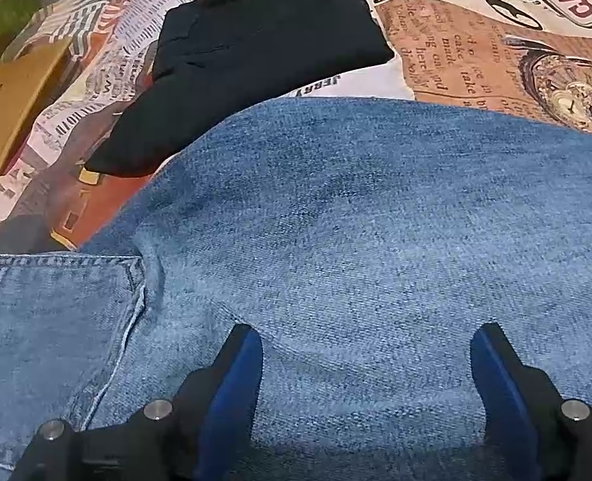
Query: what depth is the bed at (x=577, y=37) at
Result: 0.292 m
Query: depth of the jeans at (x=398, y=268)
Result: 0.129 m
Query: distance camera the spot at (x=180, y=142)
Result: 0.267 m
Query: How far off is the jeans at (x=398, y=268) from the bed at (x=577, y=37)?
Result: 0.376 m
